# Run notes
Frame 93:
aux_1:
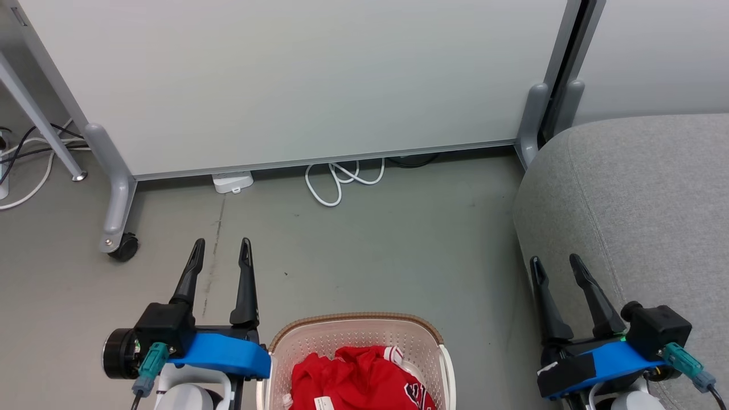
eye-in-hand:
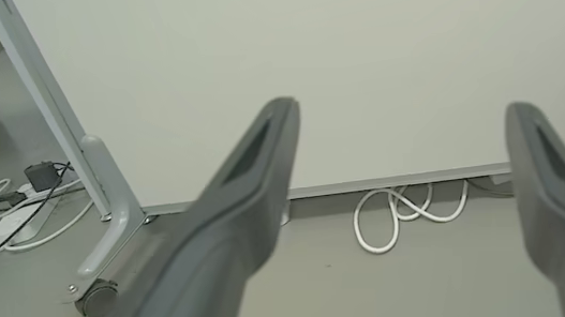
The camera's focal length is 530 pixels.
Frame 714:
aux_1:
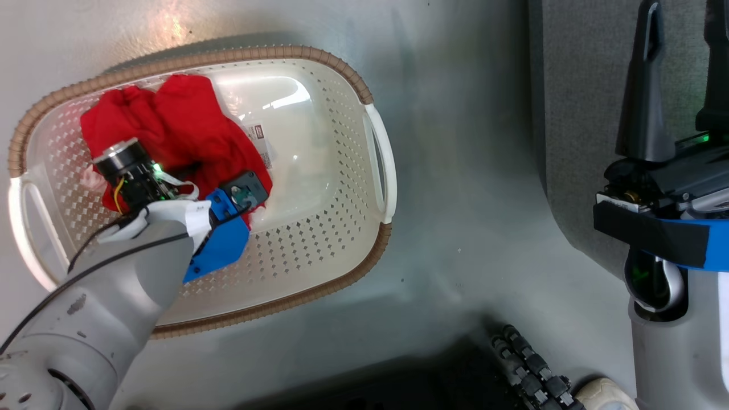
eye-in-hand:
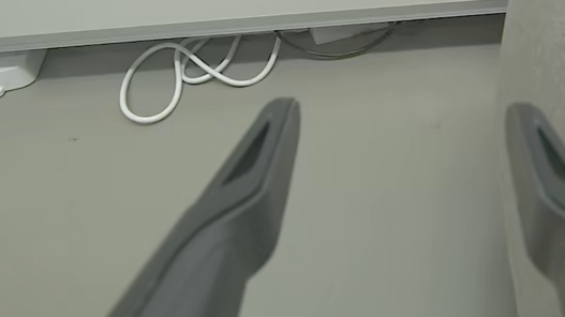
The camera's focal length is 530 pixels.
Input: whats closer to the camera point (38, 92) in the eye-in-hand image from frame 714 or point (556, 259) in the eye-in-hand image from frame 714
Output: Point (38, 92) in the eye-in-hand image from frame 714 and point (556, 259) in the eye-in-hand image from frame 714 differ in depth, and the closer of them is point (556, 259) in the eye-in-hand image from frame 714.
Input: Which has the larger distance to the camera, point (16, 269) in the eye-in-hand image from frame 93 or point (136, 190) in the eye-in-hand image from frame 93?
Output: Seen from the camera, of point (16, 269) in the eye-in-hand image from frame 93 and point (136, 190) in the eye-in-hand image from frame 93 the further one is point (16, 269) in the eye-in-hand image from frame 93.
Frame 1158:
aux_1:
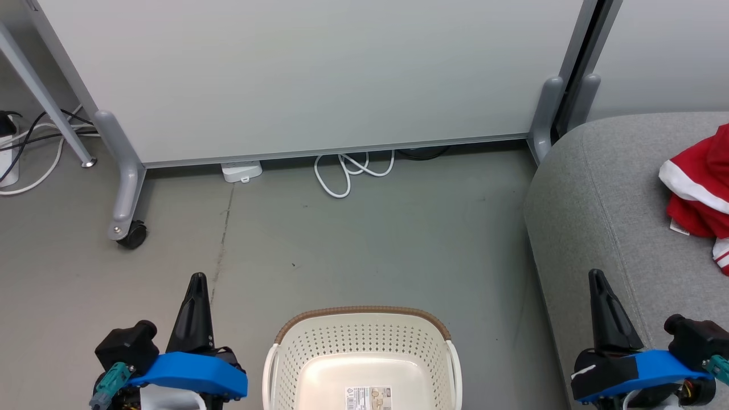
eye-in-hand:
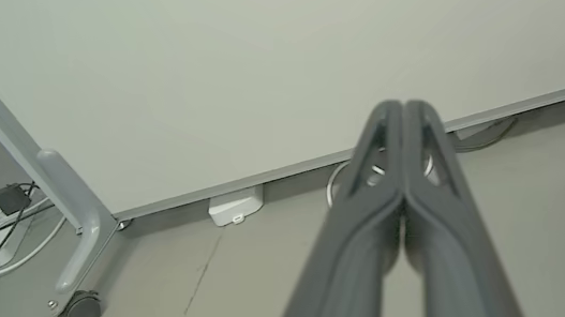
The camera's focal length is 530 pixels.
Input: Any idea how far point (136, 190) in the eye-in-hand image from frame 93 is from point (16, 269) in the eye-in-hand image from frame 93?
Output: Measured in 3D, the distance from point (136, 190) in the eye-in-hand image from frame 93 to point (16, 269) in the eye-in-hand image from frame 93 is 13.8 inches.
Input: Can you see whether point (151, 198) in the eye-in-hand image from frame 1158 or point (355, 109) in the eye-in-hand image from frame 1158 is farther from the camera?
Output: Ranking point (151, 198) in the eye-in-hand image from frame 1158 and point (355, 109) in the eye-in-hand image from frame 1158 by depth, the farther comes out as point (151, 198) in the eye-in-hand image from frame 1158.
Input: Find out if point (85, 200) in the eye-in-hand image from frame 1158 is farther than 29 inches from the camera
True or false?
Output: true
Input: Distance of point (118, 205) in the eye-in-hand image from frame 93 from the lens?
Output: From the lens, point (118, 205) in the eye-in-hand image from frame 93 is about 42.2 inches away.
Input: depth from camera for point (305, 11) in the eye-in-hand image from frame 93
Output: As far as I can tell, point (305, 11) in the eye-in-hand image from frame 93 is 29.5 inches from the camera.
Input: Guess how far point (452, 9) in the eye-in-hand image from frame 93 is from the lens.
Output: The range from the camera to point (452, 9) in the eye-in-hand image from frame 93 is 26.6 inches.
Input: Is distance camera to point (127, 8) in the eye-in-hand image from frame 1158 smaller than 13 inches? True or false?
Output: false
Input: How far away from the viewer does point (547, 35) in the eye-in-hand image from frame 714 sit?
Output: The camera's distance to point (547, 35) in the eye-in-hand image from frame 714 comes out to 8.3 inches.
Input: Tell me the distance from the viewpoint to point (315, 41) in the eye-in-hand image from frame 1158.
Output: In camera coordinates, point (315, 41) in the eye-in-hand image from frame 1158 has a depth of 30.4 inches.
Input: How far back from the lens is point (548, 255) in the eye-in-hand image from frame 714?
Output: Relative to the camera, point (548, 255) in the eye-in-hand image from frame 714 sits at a depth of 3.1 inches.
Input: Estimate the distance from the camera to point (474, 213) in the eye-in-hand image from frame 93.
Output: From the lens, point (474, 213) in the eye-in-hand image from frame 93 is about 33.4 inches away.
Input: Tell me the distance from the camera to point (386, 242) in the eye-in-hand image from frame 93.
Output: The camera's distance to point (386, 242) in the eye-in-hand image from frame 93 comes out to 34.4 inches.
